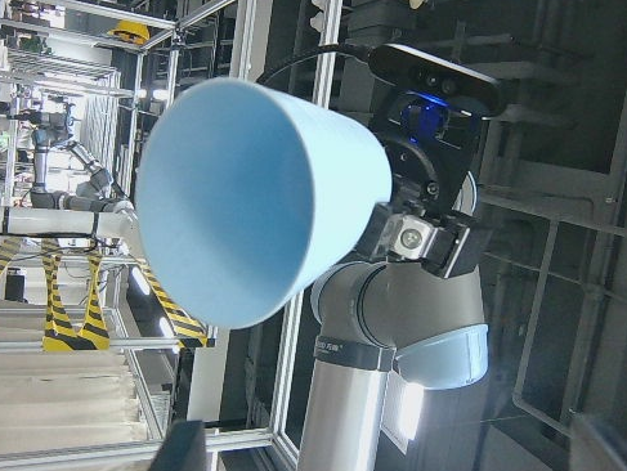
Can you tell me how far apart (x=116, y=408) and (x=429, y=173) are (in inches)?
93.45

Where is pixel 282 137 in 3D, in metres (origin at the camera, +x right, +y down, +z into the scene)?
(-0.010, -0.032, 0.196)

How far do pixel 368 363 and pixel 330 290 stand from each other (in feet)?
0.259

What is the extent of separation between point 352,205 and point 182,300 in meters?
0.071

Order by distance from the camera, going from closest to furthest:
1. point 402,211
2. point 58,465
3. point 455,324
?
1. point 402,211
2. point 455,324
3. point 58,465

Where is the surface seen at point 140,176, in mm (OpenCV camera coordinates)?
(-60, -21, 211)

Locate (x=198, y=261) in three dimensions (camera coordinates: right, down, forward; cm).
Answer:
(-4.1, 0.9, 21.7)

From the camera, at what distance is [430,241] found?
29.3 centimetres

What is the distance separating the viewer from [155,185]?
0.698ft

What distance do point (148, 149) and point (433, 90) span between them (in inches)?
7.99

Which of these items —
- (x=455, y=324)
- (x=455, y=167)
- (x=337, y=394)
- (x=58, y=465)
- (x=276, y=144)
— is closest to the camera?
(x=276, y=144)

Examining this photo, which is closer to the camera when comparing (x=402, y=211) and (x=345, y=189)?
(x=345, y=189)

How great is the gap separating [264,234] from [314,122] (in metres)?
0.043

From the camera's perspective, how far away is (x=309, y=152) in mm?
180

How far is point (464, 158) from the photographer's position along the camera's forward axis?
0.345 m

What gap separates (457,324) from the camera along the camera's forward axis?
45.8cm

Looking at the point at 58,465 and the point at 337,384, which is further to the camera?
the point at 58,465

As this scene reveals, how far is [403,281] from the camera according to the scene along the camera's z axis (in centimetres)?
47.4

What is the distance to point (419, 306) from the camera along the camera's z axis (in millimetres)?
464

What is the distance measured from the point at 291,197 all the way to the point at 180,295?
2.05 inches

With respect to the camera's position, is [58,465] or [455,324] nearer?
[455,324]

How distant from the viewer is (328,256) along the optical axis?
8.72 inches

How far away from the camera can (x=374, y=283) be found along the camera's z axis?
0.524 meters
